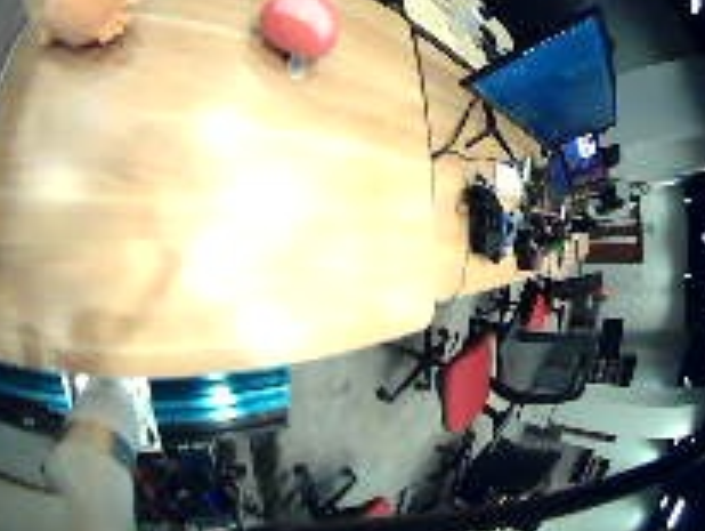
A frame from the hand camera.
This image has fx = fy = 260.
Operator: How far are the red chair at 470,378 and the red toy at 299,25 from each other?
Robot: approximately 1.459 m
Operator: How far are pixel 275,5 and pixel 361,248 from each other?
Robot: approximately 0.384 m
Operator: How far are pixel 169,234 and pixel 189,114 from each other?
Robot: approximately 0.153 m
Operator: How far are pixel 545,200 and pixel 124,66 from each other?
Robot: approximately 1.634 m
